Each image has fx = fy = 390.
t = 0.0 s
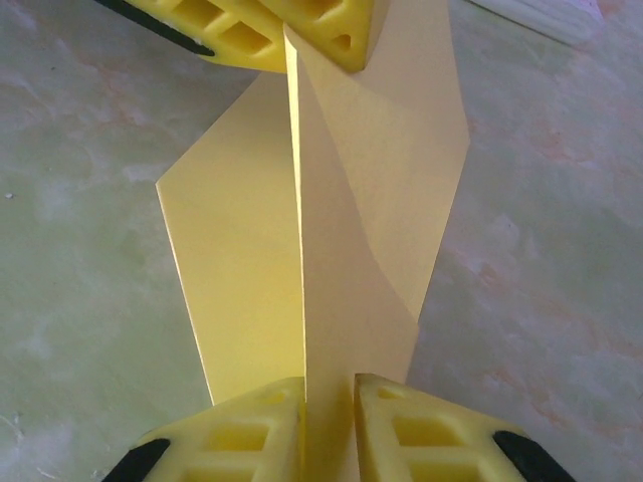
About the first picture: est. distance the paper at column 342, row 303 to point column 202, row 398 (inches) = 2.0
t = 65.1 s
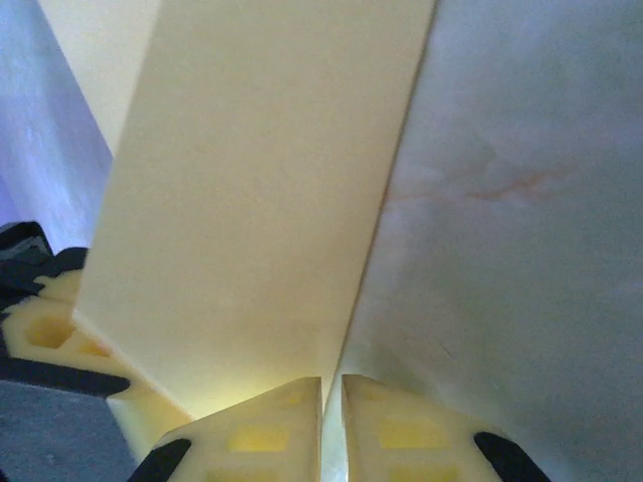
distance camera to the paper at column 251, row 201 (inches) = 3.0
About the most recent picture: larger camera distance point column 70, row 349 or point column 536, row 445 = point column 70, row 349
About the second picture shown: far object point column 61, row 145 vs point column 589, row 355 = point column 61, row 145
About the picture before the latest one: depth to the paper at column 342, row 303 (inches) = 3.7
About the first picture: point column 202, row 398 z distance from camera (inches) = 4.3
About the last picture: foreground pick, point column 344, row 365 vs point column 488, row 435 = point column 488, row 435
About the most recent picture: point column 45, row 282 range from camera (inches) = 4.2
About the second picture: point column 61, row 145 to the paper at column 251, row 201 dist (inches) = 8.5
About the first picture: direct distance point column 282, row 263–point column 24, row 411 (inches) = 3.1
